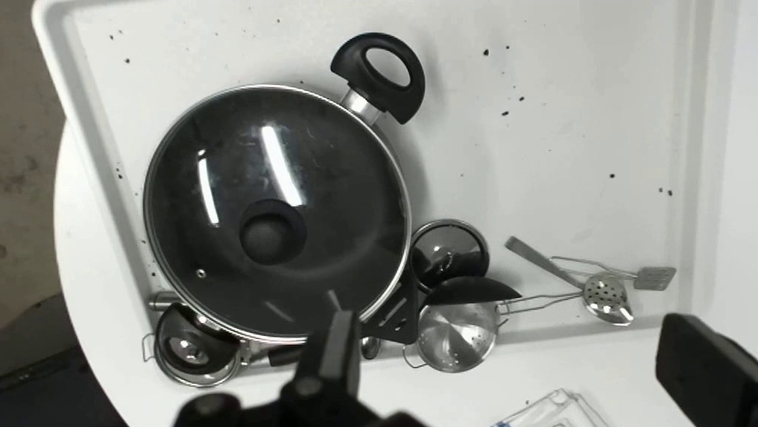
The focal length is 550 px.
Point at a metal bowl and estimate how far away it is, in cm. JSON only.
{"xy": [455, 337], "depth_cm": 58.9}
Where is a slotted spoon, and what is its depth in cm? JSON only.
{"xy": [606, 295], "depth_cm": 60.1}
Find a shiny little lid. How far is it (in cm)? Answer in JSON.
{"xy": [450, 246], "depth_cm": 60.9}
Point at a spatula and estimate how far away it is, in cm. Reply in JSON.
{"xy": [654, 279], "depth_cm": 61.6}
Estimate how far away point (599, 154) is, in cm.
58.2
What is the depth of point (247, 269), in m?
0.578
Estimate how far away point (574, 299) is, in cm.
63.2
